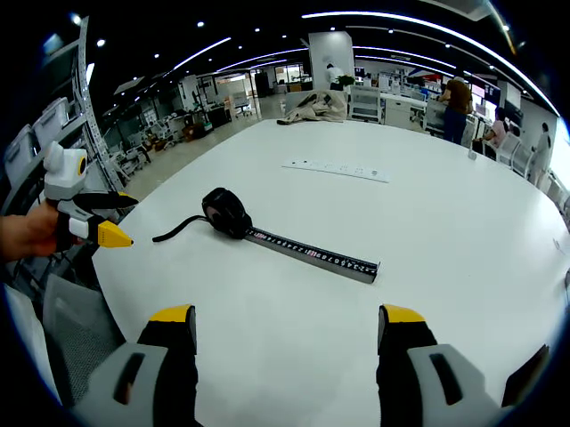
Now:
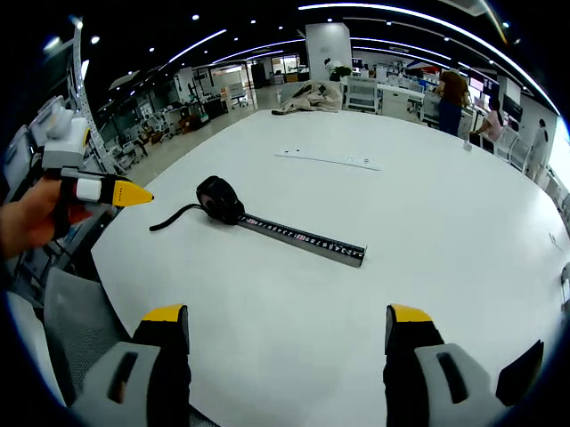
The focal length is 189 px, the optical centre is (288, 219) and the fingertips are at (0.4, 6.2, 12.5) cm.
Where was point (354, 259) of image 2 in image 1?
[367, 276]
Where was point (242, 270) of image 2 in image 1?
[250, 286]
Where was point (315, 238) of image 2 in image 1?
[327, 254]
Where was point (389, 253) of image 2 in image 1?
[401, 268]
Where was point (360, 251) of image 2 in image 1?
[372, 267]
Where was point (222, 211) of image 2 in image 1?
[229, 224]
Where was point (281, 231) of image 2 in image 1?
[291, 247]
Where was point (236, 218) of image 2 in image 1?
[243, 232]
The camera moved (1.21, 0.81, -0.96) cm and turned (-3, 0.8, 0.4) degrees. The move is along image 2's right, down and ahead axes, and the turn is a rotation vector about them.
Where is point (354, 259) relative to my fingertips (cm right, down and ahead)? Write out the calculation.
Match in image 1: (367, 276)
Lens distortion: small
Without the rotation = (367, 276) rotated by (3, -0.8, -0.4) degrees = (363, 265)
Shift in x = 363 - 354 = 9 px, too small to triangulate
Depth by eye ~ 25.4 cm
Right of the camera ~ 9.5 cm
Down from the camera ~ 5.8 cm
From the fingertips = (right, down, depth) - fingertips = (9.5, 5.8, 25.4) - (0.4, 6.2, 12.5) = (9.1, -0.4, 12.9) cm
Between the fingers? no
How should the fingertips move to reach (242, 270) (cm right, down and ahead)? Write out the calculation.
Match in image 1: (250, 286)
Lens distortion: small
Without the rotation = (250, 286) rotated by (3, -0.8, -0.4) degrees = (248, 275)
Shift in x = 248 - 242 = 6 px, too small to triangulate
Depth by eye ~ 27.9 cm
Right of the camera ~ -7.1 cm
Down from the camera ~ 8.0 cm
From the fingertips = (right, down, depth) - fingertips = (-7.1, 8.0, 27.9) - (0.4, 6.2, 12.5) = (-7.5, 1.8, 15.4) cm
Between the fingers? no
